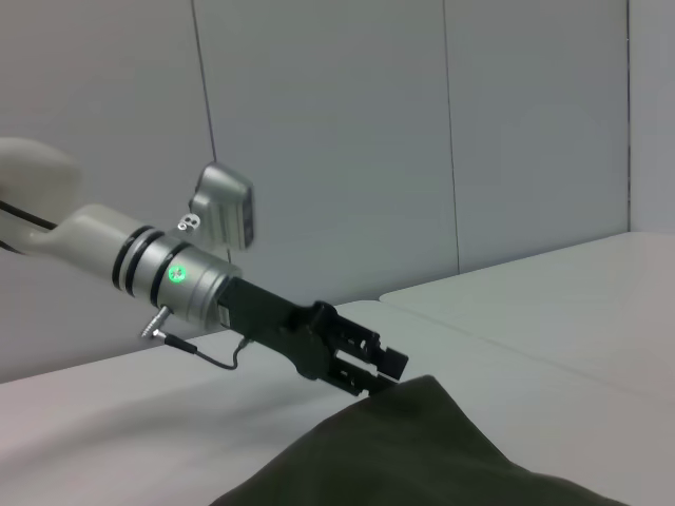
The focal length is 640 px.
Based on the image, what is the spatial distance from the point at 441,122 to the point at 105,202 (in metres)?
0.521

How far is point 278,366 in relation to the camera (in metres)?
0.730

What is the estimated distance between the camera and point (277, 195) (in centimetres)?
90.8

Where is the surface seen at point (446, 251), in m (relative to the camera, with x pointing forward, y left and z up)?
(1.065, -0.172, 0.005)

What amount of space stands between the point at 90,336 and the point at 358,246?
399 millimetres

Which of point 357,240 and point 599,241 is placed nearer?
point 357,240

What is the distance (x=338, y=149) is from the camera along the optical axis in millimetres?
942

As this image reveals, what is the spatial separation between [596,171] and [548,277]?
308mm

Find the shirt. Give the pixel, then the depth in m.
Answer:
[422,453], 0.435 m

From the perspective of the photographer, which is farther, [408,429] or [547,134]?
[547,134]

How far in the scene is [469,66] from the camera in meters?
1.027

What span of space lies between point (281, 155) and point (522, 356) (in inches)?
17.04

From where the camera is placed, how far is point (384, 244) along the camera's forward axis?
39.57 inches

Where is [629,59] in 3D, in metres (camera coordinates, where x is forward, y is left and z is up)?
(1.172, -0.518, 0.355)

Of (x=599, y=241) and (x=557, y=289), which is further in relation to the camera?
(x=599, y=241)

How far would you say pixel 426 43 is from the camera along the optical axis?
98.2 cm

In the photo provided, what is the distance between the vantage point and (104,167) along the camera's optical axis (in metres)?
0.799

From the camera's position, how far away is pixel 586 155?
117.0 centimetres
